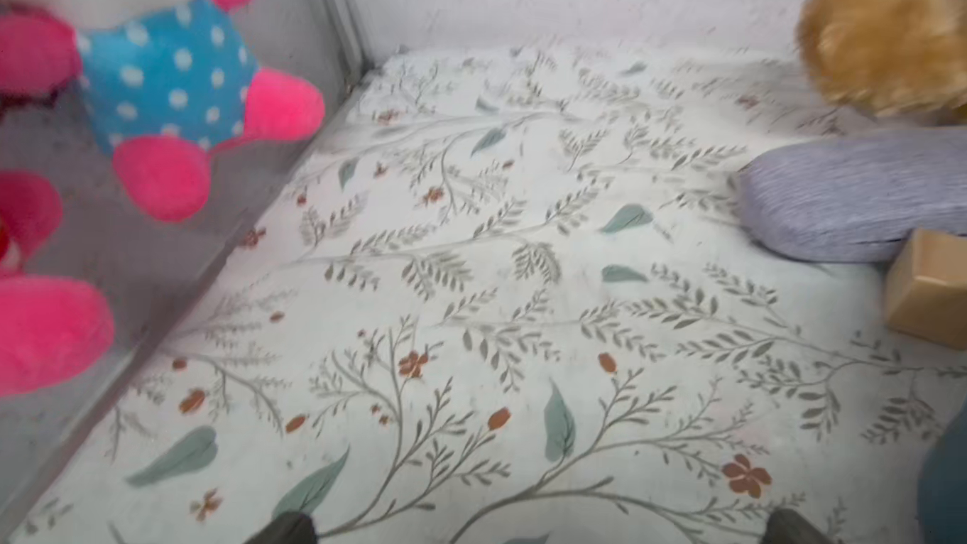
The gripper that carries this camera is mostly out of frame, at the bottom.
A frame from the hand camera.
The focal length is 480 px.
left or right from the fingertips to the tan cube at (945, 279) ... Right.
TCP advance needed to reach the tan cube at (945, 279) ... 9 cm.
